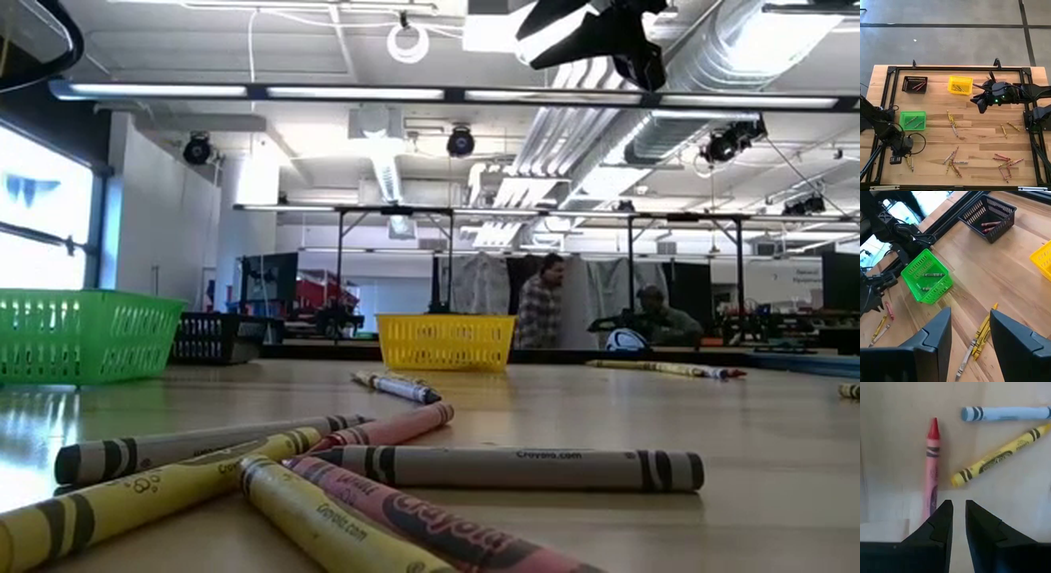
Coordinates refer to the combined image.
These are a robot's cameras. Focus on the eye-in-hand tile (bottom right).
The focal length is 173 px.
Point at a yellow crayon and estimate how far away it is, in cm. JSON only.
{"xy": [1001, 454], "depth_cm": 13.1}
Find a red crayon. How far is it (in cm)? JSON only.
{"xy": [932, 461], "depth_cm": 11.6}
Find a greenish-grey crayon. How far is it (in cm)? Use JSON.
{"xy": [1013, 412], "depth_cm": 12.3}
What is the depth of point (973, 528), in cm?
8.3
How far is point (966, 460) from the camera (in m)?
0.13
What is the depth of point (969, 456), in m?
0.13
